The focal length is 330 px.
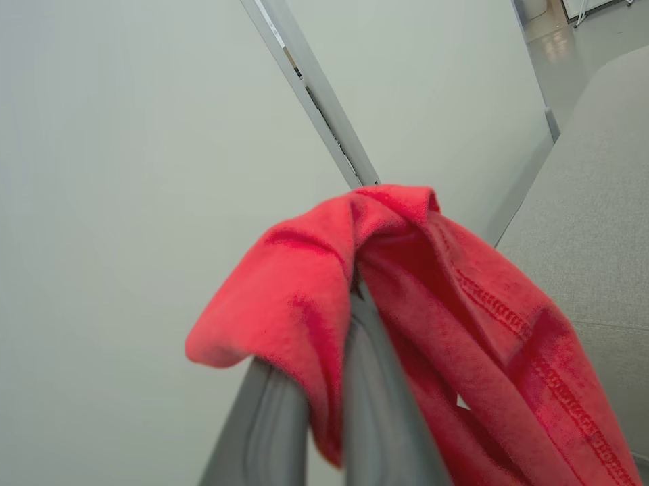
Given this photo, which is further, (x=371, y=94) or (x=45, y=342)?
(x=371, y=94)

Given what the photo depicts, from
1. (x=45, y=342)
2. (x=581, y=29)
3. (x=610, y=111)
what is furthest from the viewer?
(x=581, y=29)

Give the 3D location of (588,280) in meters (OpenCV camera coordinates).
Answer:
(0.353, 0.050, 0.433)

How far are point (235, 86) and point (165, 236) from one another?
0.922 feet

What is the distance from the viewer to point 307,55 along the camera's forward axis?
64.1 cm

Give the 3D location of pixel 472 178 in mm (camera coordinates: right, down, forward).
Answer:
(440, -192, 985)

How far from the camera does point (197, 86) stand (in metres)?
0.526

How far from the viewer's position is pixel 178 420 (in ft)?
1.673

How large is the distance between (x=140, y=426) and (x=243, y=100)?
1.834ft

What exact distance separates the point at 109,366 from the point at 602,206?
31.18 inches

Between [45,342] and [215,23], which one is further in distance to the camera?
[215,23]

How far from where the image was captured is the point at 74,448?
42.8 centimetres

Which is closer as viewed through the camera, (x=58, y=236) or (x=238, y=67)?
(x=58, y=236)

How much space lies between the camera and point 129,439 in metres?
0.468

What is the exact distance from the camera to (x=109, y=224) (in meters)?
0.455

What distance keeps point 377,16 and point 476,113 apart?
42.8 centimetres

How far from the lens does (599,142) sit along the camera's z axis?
665 millimetres

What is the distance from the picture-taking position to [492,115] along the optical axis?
1.043 meters

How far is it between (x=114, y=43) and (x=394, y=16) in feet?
2.043

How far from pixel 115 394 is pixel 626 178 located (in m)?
0.873

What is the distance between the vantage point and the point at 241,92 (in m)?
0.570

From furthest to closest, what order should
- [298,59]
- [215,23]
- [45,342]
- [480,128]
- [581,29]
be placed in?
1. [581,29]
2. [480,128]
3. [298,59]
4. [215,23]
5. [45,342]

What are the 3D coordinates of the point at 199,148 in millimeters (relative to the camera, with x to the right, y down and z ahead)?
(-201, -154, 530)
